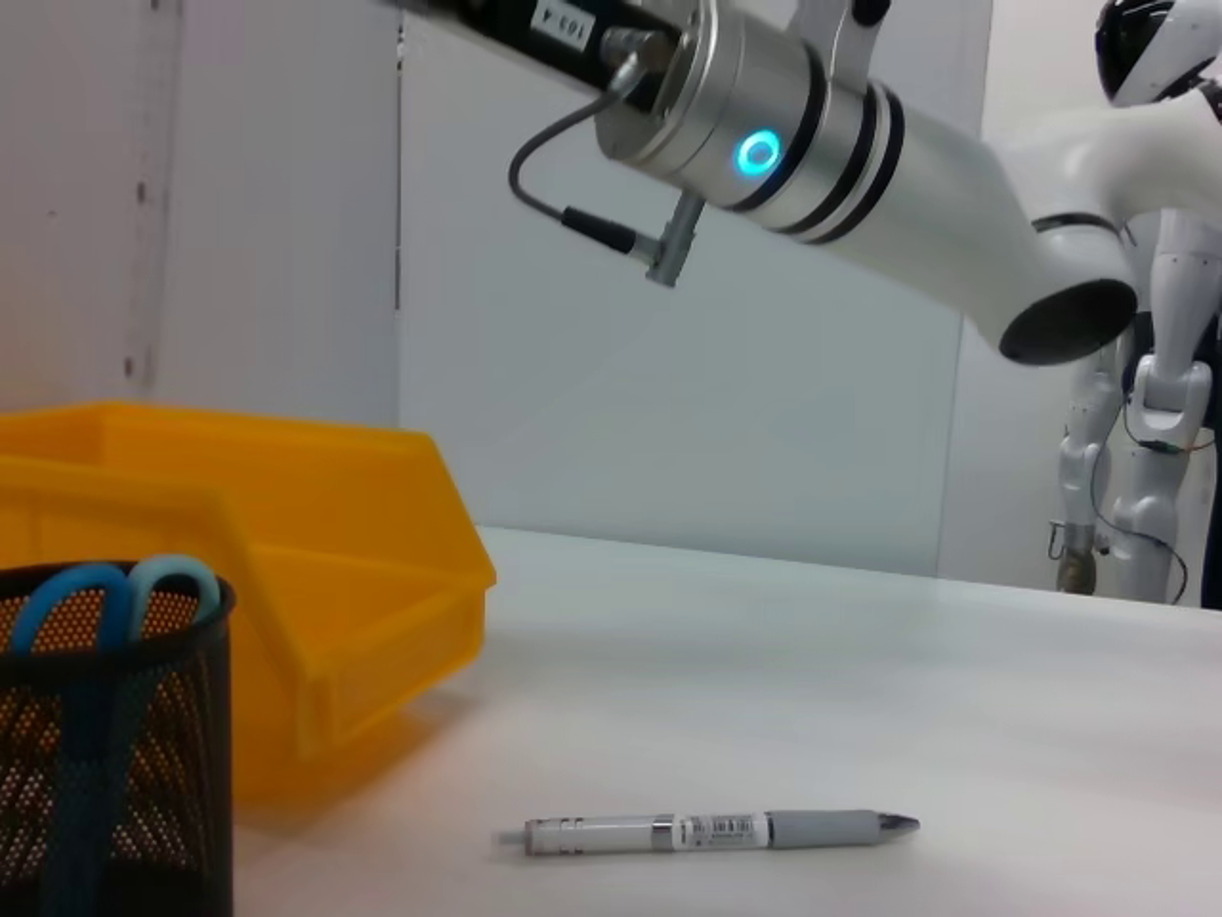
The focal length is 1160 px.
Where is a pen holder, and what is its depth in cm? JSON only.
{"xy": [117, 793], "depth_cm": 29.0}
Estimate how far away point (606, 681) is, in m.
0.555
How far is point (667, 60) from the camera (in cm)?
41.0
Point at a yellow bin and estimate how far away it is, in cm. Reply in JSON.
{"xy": [340, 535], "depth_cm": 52.4}
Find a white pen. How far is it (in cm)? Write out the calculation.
Pixel: (760, 830)
Endpoints: (497, 838), (919, 826)
Size in pixels = √((919 - 497)² + (838 - 826)²) = 422 px
Physical size ≈ 14.9 cm
Distance = focal length × physical size / size in pixels = 1160 × 14.9 / 422 = 41.0 cm
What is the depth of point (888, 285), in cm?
76.1
